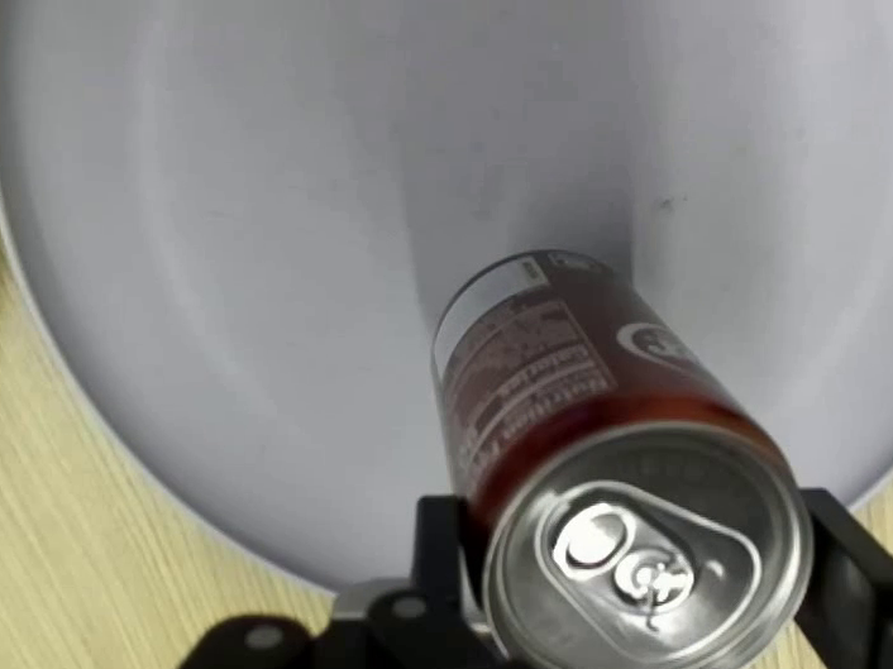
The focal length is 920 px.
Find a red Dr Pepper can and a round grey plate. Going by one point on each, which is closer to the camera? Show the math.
Red Dr Pepper can: at (640, 526), depth ≈ 14.4 cm
Round grey plate: at (275, 159), depth ≈ 24.5 cm
Comparison: 14.4 < 24.5
Answer: red Dr Pepper can
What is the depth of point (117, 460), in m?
0.293
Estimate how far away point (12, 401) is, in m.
0.287
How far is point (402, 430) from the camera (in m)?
0.277
